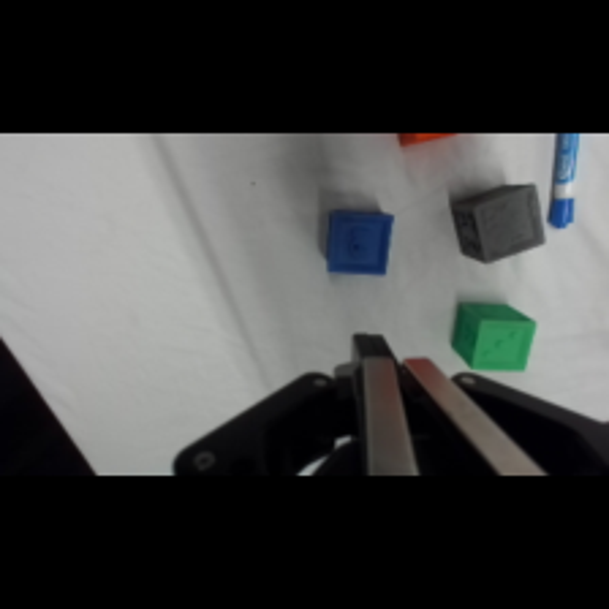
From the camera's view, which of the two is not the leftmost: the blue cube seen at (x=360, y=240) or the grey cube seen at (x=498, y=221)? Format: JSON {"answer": "the grey cube"}
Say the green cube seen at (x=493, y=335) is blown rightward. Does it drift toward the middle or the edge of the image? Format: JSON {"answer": "the edge"}
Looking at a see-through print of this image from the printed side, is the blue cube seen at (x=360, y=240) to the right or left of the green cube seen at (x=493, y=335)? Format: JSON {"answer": "left"}
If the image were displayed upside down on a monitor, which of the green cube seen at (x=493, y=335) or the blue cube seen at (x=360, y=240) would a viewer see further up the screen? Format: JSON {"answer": "the green cube"}
